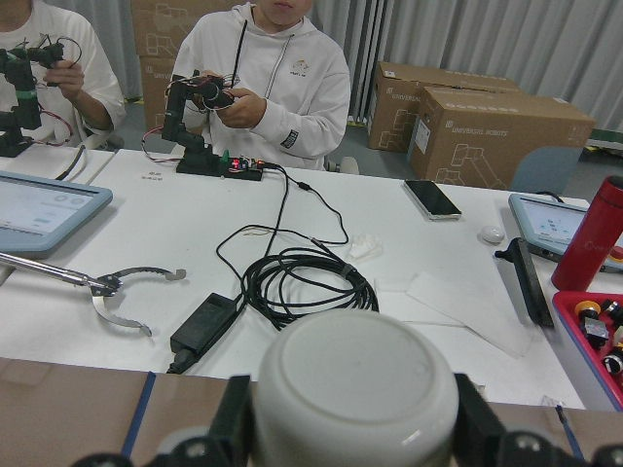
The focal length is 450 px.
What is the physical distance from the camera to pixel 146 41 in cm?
250.2

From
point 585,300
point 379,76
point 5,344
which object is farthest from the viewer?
point 379,76

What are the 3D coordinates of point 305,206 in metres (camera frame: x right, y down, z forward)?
(-0.026, -0.053, 0.976)

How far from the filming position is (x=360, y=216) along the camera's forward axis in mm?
967

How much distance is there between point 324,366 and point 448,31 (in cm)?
321.1

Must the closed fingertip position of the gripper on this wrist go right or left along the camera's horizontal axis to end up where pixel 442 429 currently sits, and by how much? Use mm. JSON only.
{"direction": "right", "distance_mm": 23}

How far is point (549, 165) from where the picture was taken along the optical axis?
8.530 ft

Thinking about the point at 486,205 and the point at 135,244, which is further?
the point at 486,205

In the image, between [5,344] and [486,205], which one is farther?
[486,205]

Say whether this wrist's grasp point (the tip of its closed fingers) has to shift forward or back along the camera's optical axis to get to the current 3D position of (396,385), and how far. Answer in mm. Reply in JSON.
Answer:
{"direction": "back", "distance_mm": 34}

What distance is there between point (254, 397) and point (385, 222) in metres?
0.84

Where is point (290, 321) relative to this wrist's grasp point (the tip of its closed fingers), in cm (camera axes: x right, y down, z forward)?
(-5.2, 8.0, 53.6)

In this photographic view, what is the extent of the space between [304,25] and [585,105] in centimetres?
273.7

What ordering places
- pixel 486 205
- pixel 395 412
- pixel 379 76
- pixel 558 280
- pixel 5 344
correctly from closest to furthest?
pixel 395 412 → pixel 5 344 → pixel 558 280 → pixel 486 205 → pixel 379 76

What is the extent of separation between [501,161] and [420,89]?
2.122 feet

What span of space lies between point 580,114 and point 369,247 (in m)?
2.27

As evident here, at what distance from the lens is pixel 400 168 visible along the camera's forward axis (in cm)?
277.0

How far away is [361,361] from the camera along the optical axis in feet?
0.44

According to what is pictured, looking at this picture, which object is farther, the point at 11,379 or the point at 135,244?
the point at 135,244

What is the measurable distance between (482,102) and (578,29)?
1071mm

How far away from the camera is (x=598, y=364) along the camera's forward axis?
2.136 feet

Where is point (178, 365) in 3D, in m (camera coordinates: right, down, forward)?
(-0.182, 0.177, 0.592)

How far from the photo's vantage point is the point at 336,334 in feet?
0.47

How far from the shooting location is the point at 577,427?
20.19 inches

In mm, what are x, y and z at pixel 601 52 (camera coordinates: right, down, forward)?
(1906, -1202, 3001)

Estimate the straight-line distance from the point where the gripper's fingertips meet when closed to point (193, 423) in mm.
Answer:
368

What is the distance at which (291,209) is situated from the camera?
3.148 ft
